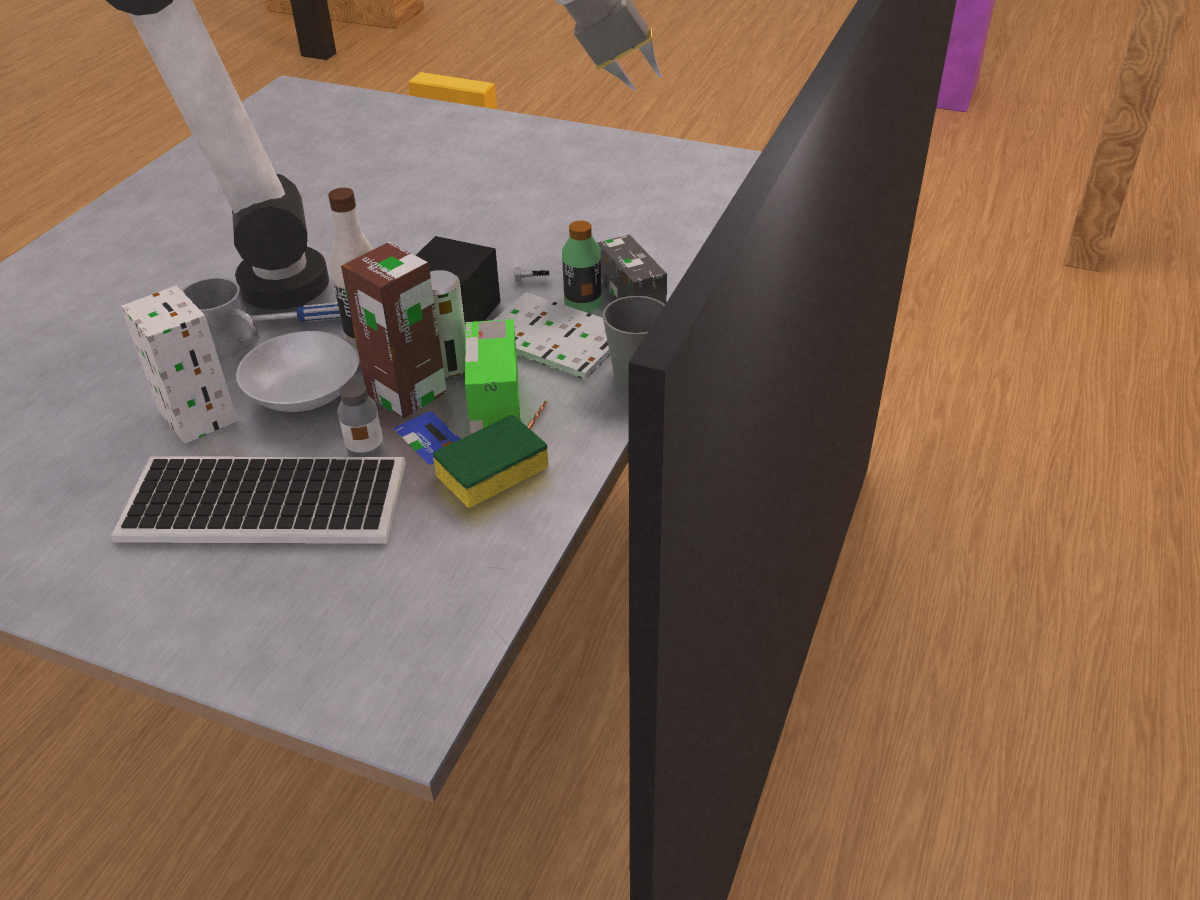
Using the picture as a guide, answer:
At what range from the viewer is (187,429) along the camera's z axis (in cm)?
132.6

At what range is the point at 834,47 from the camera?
878 mm

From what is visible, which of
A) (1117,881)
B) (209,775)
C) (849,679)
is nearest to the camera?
(1117,881)

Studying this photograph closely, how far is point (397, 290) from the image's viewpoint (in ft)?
4.125

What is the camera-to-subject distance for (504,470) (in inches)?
49.00

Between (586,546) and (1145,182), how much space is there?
2.101 m

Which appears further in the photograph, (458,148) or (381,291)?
(458,148)

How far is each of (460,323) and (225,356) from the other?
0.334 m

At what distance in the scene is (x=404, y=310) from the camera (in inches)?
50.39

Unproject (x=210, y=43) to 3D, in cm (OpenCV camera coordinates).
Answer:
(-47.5, -49.6, 134.8)

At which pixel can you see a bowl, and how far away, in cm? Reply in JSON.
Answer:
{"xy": [298, 370], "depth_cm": 143.3}

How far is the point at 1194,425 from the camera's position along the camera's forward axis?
2.335 m

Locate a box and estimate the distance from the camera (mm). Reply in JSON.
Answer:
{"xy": [631, 270], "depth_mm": 1497}

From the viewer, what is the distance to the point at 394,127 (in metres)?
1.983

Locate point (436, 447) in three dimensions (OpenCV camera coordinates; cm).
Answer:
(-19.5, -0.3, 132.0)

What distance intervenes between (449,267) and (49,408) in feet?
1.750

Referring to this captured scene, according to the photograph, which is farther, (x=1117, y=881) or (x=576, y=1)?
(x=1117, y=881)

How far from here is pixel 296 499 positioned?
1233mm

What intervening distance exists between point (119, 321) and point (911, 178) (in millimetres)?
1150
